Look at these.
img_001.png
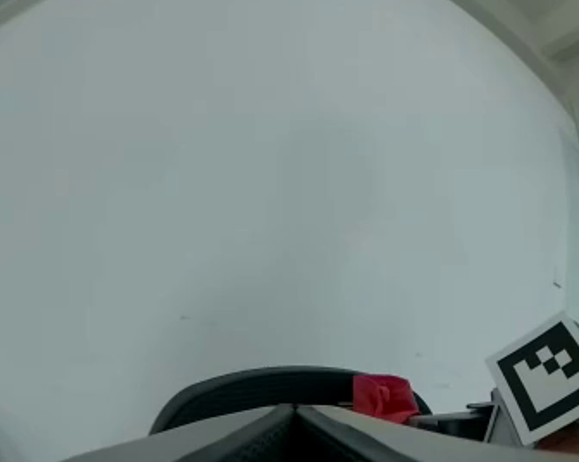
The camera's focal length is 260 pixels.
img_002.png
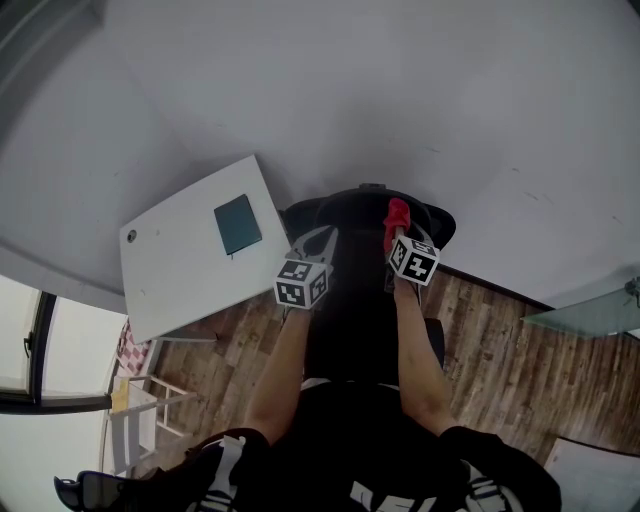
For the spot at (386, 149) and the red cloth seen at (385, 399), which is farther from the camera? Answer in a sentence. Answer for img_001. The farther one is the spot at (386, 149).
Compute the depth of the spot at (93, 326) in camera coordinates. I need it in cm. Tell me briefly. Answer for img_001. Somewhere near 40.5 centimeters.
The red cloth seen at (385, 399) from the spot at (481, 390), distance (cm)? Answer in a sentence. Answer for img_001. I get 74.7 centimeters.
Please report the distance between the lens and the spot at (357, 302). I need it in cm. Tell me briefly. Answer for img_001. Estimated at 54.8 centimeters.
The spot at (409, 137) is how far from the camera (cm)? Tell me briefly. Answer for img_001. Maybe 67.4 centimeters.
